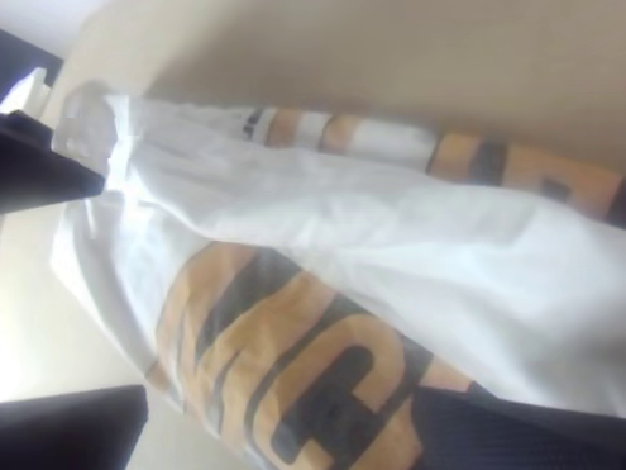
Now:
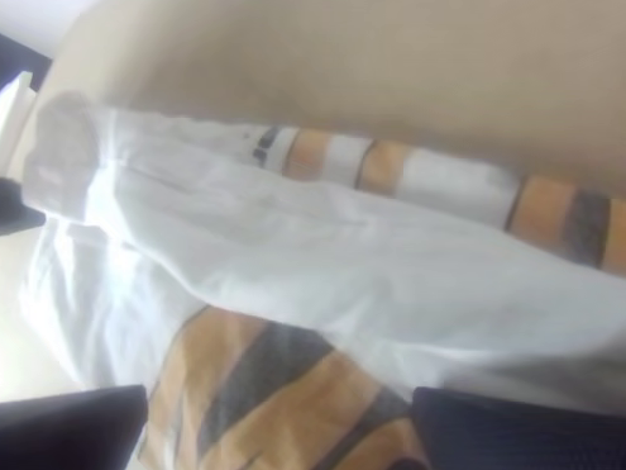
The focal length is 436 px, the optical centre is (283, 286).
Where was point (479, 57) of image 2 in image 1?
[419, 48]
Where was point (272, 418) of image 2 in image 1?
[254, 321]
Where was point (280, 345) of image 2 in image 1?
[262, 269]
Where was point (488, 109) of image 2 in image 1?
[422, 87]
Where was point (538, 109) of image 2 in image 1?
[461, 84]
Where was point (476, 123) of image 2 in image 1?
[412, 98]
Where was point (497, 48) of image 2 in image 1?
[433, 40]
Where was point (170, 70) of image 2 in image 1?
[176, 66]
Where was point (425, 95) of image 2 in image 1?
[375, 79]
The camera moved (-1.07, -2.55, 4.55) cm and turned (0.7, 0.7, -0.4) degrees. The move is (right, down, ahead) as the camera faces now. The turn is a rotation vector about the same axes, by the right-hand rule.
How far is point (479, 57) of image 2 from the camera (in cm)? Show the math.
Match in image 1: (419, 48)
Lens distortion: too large to triangulate
Depth by eye ≈ 13.7 cm
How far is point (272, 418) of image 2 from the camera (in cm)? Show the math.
Match in image 1: (254, 321)
Lens distortion: small
Corrected for the turn = (254, 321) rotated by (-0.7, -0.7, 0.4) degrees = (248, 326)
Disparity in y = 326 − 418 = -92 px
Pixels from centre = 326 − 286 = 40 px
Depth = (focal length × move down − pixels from centre × move ahead) ÷ disparity = (436 × (-2.55) − 40 × 4.55) ÷ (-92) = (-1111.8 − 182) ÷ (-92) = -1293.8 ÷ (-92) = 14.1 cm
